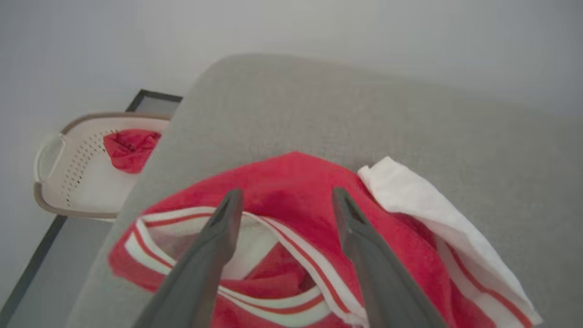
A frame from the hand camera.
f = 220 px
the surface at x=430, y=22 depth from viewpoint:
362 mm.
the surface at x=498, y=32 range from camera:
344 mm.
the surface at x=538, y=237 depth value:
216 mm.
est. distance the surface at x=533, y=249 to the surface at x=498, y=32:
339 mm.
